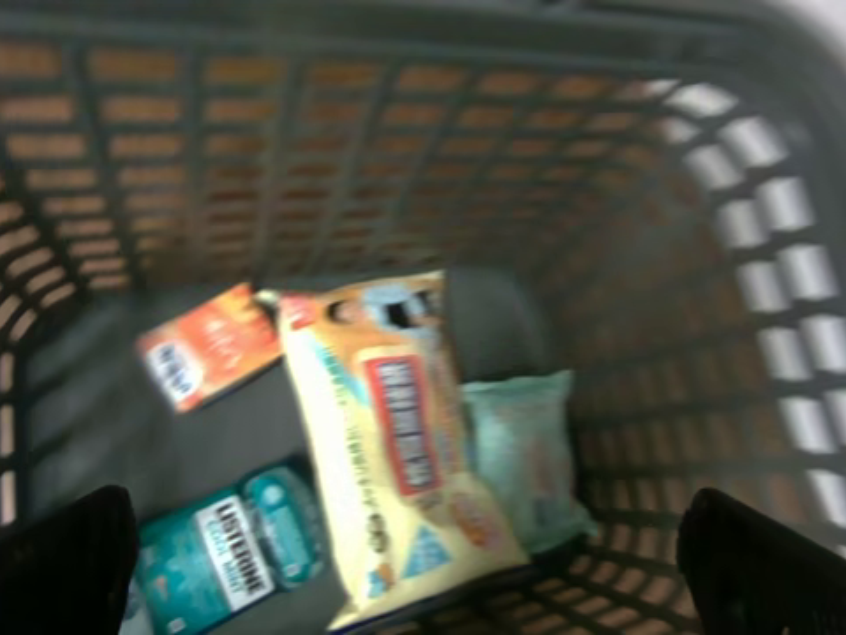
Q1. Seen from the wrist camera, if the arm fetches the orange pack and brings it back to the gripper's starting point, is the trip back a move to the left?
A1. No

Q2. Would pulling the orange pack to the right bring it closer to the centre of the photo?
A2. Yes

